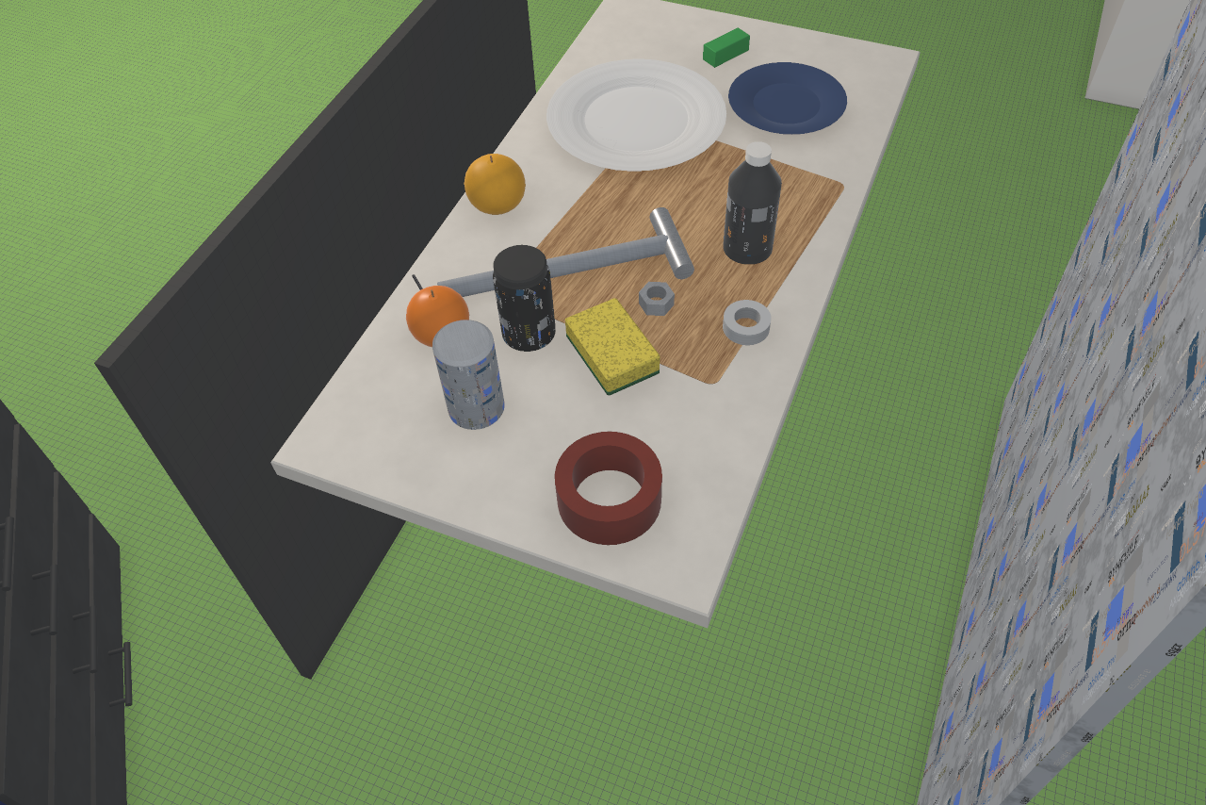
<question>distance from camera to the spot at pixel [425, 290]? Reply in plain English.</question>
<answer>Close to 122 cm.</answer>
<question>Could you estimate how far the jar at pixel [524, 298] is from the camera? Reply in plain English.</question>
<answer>About 117 cm from the camera.</answer>
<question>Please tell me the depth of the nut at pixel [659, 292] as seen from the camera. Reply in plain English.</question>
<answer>Its depth is about 129 cm.</answer>
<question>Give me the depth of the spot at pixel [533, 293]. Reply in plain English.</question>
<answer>116 cm, roughly.</answer>
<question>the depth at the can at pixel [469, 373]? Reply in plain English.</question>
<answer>109 cm, roughly.</answer>
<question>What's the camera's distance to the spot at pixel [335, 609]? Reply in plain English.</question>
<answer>That's 180 cm.</answer>
